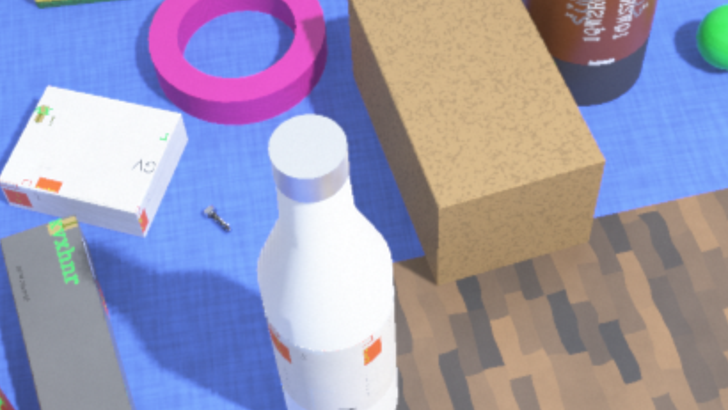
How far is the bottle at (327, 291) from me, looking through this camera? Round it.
20 inches
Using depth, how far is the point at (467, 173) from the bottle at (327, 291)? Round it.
6 inches
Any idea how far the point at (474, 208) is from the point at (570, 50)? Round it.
5 inches
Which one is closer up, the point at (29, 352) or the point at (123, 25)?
the point at (29, 352)
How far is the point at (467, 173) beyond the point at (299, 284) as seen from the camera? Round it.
5 inches
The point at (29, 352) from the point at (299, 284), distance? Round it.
8 inches
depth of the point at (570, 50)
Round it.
28 inches
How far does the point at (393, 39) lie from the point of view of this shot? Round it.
27 inches
